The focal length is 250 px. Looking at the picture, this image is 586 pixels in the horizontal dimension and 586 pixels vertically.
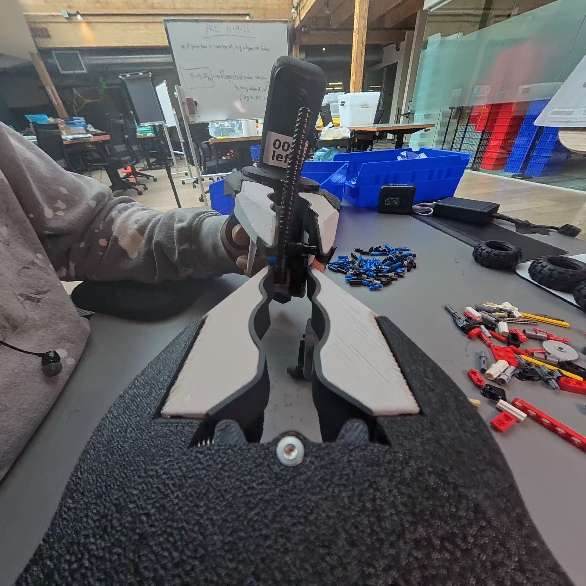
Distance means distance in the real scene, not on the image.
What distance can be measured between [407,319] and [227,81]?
2500 millimetres

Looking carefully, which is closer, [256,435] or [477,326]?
[256,435]

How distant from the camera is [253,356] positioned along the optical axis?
79 mm

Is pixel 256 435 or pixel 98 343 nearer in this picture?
pixel 256 435

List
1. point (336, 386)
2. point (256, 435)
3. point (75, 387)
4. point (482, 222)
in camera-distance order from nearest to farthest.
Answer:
point (336, 386)
point (256, 435)
point (75, 387)
point (482, 222)

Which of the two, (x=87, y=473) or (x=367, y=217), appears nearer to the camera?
(x=87, y=473)

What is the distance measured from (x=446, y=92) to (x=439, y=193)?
5640mm

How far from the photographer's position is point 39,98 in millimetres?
4469

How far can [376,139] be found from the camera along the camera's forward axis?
3.135 meters

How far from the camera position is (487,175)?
3924 millimetres

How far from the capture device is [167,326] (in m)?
0.291

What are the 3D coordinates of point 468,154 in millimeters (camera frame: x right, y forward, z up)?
(416, 585, 329)

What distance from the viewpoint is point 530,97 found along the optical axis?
3231mm

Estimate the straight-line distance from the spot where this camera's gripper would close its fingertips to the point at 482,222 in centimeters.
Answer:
51.9

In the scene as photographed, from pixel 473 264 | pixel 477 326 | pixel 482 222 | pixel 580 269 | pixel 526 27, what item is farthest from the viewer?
pixel 526 27

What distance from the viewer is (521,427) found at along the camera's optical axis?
0.177 metres

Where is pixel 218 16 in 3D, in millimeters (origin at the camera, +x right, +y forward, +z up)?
(-1481, 4920, 5542)

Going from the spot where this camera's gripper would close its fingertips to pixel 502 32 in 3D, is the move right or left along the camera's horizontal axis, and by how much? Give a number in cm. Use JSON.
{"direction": "right", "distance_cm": 292.9}

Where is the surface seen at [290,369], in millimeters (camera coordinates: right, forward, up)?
(-3, 215, -67)

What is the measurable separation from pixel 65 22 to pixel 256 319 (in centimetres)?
792.3

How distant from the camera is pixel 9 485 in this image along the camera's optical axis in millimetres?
165

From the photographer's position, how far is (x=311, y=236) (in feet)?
0.485

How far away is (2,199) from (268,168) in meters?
0.251

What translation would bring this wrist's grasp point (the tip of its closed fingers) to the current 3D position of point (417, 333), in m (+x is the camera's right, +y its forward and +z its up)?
(0.131, 0.106, -0.057)

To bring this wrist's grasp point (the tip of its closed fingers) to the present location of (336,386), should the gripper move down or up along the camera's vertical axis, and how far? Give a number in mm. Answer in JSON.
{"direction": "down", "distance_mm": 41}

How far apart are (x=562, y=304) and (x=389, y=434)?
0.364 m

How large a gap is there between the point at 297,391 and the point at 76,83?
7.495 m
